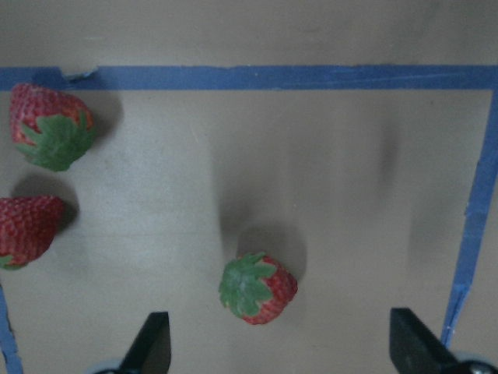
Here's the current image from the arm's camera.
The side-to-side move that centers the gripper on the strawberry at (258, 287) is 0.3 inches left.
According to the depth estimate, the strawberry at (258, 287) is 6.0 inches from the camera.
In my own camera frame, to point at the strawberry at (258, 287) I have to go up.
